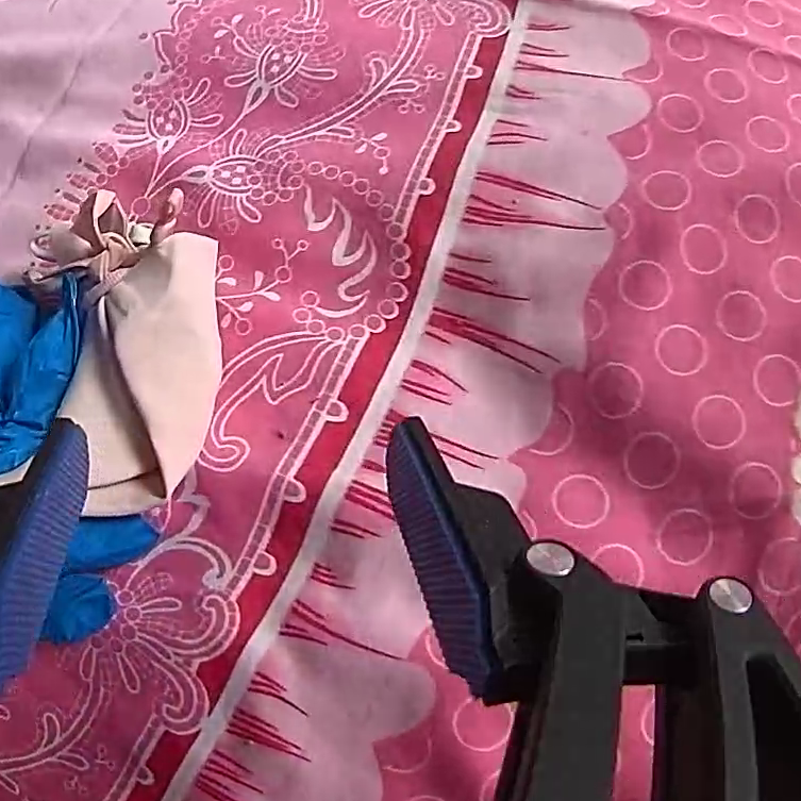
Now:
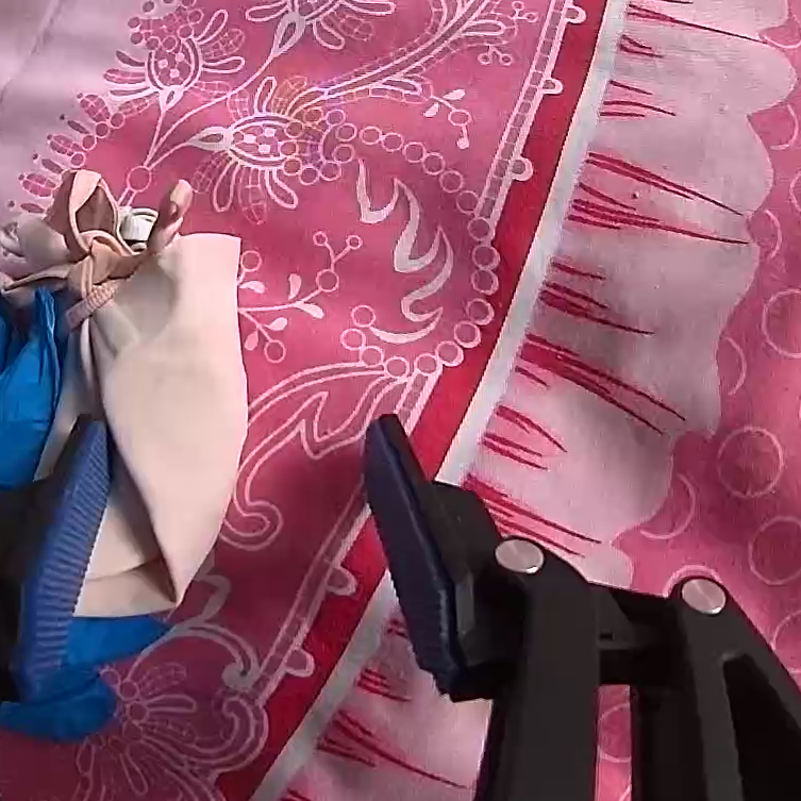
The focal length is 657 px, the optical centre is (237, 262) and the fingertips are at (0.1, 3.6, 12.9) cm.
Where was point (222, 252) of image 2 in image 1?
[205, 249]
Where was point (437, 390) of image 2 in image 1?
[365, 350]
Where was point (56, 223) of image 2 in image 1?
[80, 230]
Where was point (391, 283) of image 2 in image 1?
[331, 274]
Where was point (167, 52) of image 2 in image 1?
[163, 111]
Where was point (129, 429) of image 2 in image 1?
[133, 369]
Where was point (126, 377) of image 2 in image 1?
[132, 331]
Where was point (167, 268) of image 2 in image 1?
[164, 255]
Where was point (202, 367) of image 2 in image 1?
[189, 326]
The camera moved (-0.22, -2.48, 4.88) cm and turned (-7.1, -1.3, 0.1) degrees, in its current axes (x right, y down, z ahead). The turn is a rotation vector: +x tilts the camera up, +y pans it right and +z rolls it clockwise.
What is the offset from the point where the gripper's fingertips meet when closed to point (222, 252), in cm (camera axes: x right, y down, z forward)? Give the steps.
Match in image 1: (205, 249)
Lens distortion: small
Without the rotation = (205, 249) rotated by (7.1, 1.3, -0.1) degrees = (220, 167)
Parallax in y = 167 − 252 = -85 px
Pixels from centre = 167 − 262 = -95 px
Depth = (focal length × move down − pixels from centre × move ahead) / parallax = (657 × (-2.48) − (-95) × 4.88) / (-85) = (-1629.36 − (-463.6)) / (-85) = -1165.76 / (-85) = 13.7 cm
Right of the camera = (x − centre x) × depth / focal length = (222 − 237) × 13.7 / 657 = -0.3 cm
Down from the camera = (y − centre y) × depth / focal length = (252 − 262) × 13.7 / 657 = -0.2 cm
From the fingertips = (right, down, depth) − fingertips = (-0.3, -0.2, 13.7) − (0.1, 3.6, 12.9) = (-0.4, -3.8, 0.8) cm
Is that point where the fingertips would close? no
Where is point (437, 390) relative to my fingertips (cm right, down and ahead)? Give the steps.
Match in image 1: (365, 350)
Lens distortion: small
Without the rotation = (365, 350) rotated by (7.1, 1.3, -0.1) degrees = (379, 268)
Parallax in y = 268 − 390 = -122 px
Pixels from centre = 268 − 262 = 6 px
Depth = (focal length × move down − pixels from centre × move ahead) / parallax = (657 × (-2.48) − 6 × 4.88) / (-122) = (-1629.36 − 29.28) / (-122) = -1658.64 / (-122) = 13.6 cm
Right of the camera ≈ 4.3 cm
Down from the camera ≈ 2.8 cm
From the fingertips = (right, down, depth) − fingertips = (4.3, 2.8, 13.6) − (0.1, 3.6, 12.9) = (4.2, -0.8, 0.7) cm
Is that point where the fingertips would close? maybe
